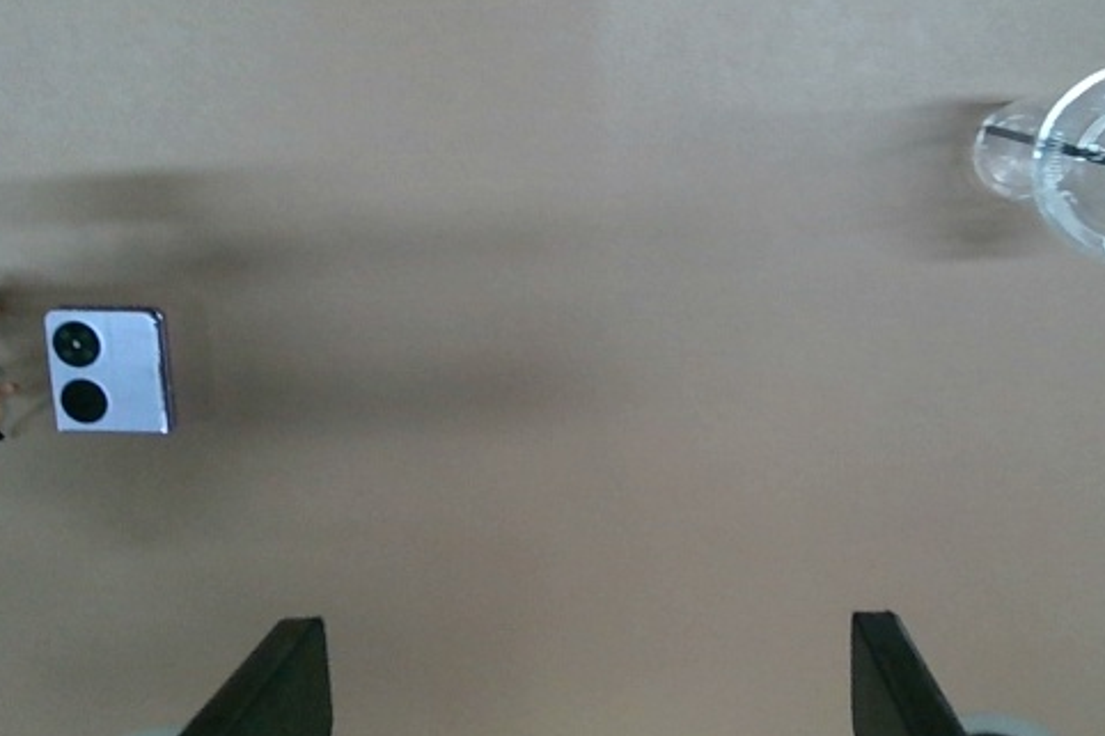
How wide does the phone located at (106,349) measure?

0.079 meters

